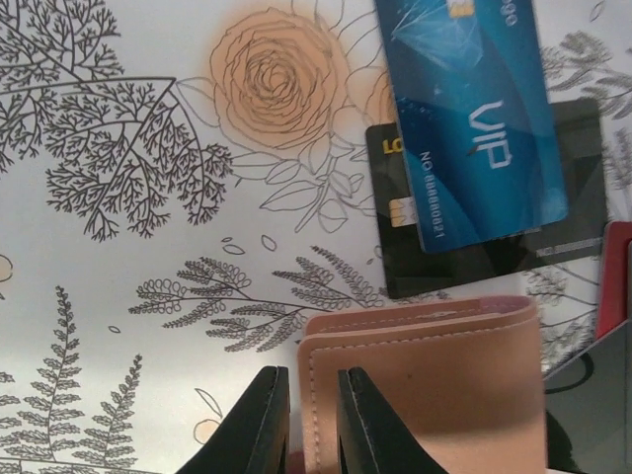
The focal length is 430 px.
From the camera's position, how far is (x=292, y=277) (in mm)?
127

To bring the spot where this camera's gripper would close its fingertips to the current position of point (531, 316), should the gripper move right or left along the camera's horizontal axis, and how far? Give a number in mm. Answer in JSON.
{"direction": "right", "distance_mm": 58}

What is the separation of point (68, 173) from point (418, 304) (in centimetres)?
10.8

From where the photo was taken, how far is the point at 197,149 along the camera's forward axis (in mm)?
118

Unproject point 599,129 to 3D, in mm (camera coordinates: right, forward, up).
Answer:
(98, 148, 37)

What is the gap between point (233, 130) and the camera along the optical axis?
120mm

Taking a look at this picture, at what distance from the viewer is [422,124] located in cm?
13.1

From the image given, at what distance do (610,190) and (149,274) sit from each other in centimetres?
15.6

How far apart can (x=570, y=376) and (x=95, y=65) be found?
181mm

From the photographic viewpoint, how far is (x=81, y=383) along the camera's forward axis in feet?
0.38

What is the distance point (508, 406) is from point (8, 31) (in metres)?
0.16

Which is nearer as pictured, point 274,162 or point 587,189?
point 274,162

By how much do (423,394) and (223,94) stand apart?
3.85 inches

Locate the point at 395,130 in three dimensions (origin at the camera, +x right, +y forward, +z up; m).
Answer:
(0.024, 0.130, 0.032)

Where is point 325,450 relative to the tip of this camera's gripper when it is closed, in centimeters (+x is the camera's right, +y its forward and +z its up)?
(0.3, 1.8, -2.3)

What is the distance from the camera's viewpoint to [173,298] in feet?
0.39

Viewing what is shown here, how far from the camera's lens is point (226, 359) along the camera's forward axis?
12.4 cm

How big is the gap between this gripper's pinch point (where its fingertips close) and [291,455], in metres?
0.05

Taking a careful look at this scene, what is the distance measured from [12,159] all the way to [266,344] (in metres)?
0.08

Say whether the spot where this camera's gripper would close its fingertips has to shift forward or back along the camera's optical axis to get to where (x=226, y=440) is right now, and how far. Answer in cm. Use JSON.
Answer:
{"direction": "back", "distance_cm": 3.3}

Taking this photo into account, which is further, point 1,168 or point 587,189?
point 587,189

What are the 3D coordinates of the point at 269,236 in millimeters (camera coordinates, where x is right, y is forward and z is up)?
(-14, 125, 0)

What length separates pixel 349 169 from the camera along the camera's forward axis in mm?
129

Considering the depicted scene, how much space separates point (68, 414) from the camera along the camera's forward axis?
11.5cm
